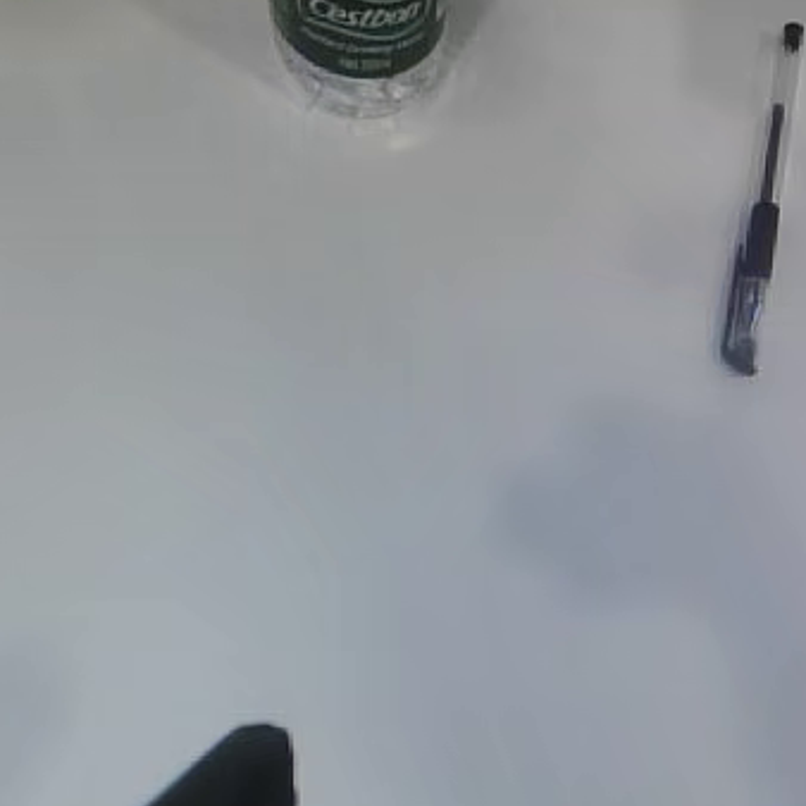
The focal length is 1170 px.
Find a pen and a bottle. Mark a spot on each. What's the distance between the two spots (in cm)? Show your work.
Pen: pixel (757, 251), depth ≈ 41.9 cm
Bottle: pixel (358, 25), depth ≈ 37.2 cm
Gap in the image plane ≈ 14.7 cm
Depth gap = 41.9 − 37.2 = 4.7 cm
Total distance = √(gap in the image plane² + depth gap²) = √(14.7² + 4.7²) = 15.4 cm
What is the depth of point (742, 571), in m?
0.39
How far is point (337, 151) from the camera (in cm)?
41.5
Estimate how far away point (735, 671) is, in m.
0.38
